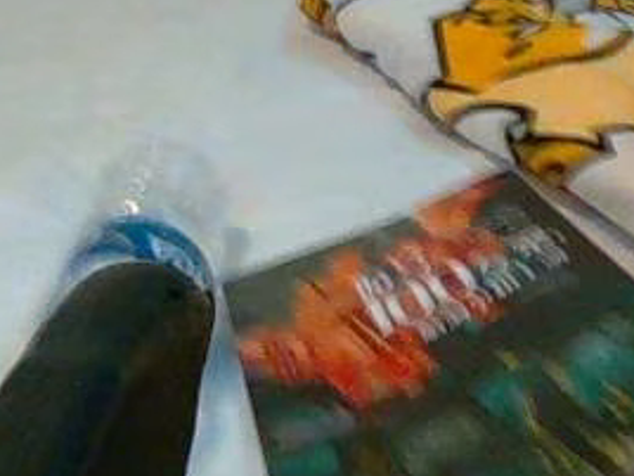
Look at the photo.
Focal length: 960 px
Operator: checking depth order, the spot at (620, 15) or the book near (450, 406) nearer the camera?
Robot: book near (450, 406)
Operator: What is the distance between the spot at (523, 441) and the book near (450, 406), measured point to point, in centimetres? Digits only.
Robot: 3.3
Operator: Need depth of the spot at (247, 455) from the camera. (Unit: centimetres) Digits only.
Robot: 33.8
